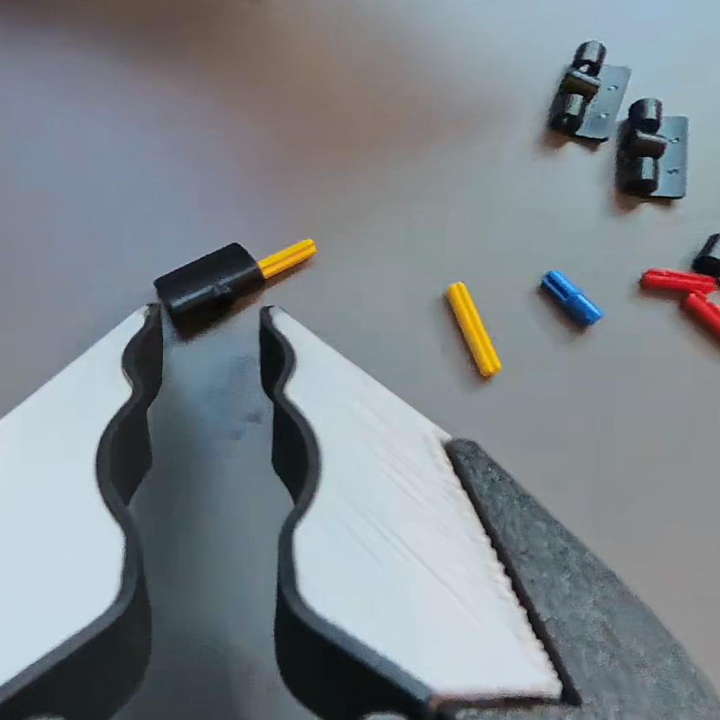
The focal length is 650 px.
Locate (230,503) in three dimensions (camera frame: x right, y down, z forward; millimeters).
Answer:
(-31, 33, 147)

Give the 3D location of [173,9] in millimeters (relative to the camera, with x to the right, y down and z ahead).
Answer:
(-55, -100, 182)

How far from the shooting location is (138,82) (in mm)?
174

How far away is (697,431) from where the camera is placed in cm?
17.1

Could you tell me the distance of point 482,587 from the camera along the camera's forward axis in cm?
7.8

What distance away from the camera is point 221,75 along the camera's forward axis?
0.18 meters

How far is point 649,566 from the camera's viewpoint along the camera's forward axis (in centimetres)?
16.0

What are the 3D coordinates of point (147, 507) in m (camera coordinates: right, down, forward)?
(-0.050, 0.034, 0.142)

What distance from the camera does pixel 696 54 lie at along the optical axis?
0.20 m

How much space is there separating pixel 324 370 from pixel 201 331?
5.5 cm

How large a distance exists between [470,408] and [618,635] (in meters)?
0.09

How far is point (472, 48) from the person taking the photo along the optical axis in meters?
0.19

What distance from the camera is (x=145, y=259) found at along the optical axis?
0.16 m

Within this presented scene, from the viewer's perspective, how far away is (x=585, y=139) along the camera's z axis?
189 mm
